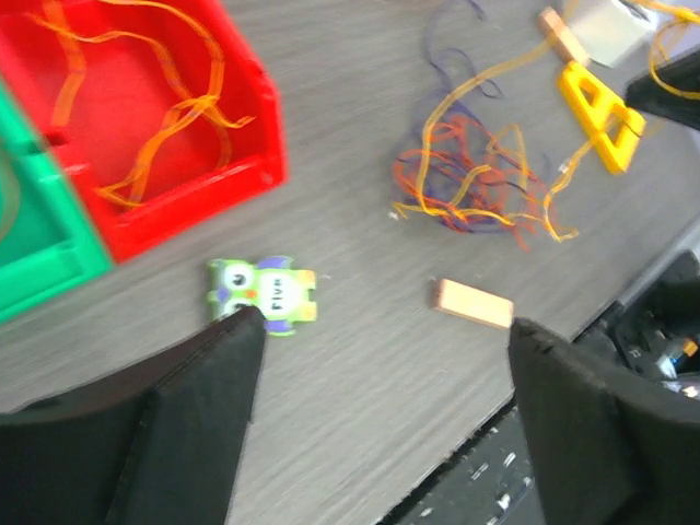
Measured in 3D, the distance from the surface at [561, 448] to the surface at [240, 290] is 25.0 cm.
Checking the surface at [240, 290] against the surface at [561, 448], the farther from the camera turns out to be the surface at [240, 290].
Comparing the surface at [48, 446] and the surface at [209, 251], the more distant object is the surface at [209, 251].
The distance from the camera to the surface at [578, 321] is 46.2 cm.
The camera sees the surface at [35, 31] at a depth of 31.1 cm.
